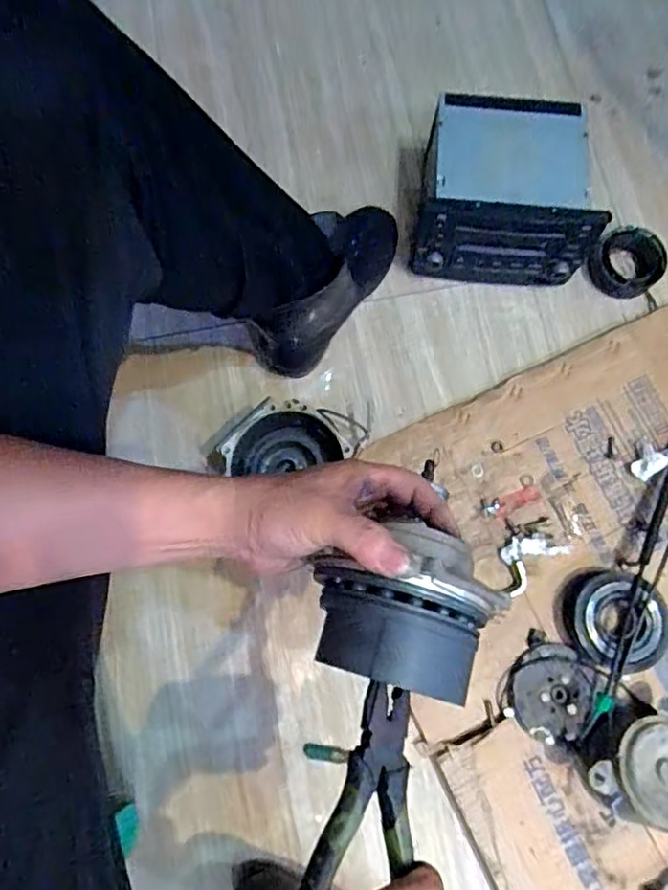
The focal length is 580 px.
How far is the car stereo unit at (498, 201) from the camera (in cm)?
74.1
